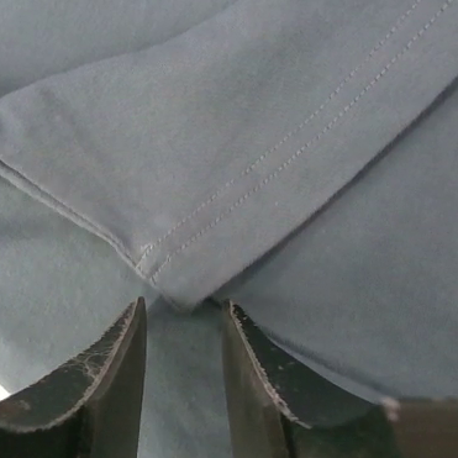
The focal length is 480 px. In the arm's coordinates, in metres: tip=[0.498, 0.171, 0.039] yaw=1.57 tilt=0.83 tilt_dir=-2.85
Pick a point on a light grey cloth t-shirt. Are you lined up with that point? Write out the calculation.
Light grey cloth t-shirt: at (332, 141)
Going straight down, the gripper lands at: (196, 305)
Gap right in the picture ~ 0.044 m
Gap up in the picture ~ 0.054 m
Picture right, in the arm's axes = (cos(yaw), sin(yaw)) = (cos(1.57), sin(1.57)) = (0.001, 1.000)
Picture up, in the arm's axes = (-sin(yaw), cos(yaw)) = (-1.000, 0.001)
Move = gap right * picture right + gap up * picture up = 0.044 * (0.001, 1.000) + 0.054 * (-1.000, 0.001) = (-0.054, 0.044) m
Goal = tip + move = (0.498, 0.171) + (-0.054, 0.044) = (0.444, 0.215) m
Distance to move = sqrt((-0.054)**2 + 0.044**2) = 0.070 m
Lined up (within 0.02 m)? 0.070 >= 0.02, so no
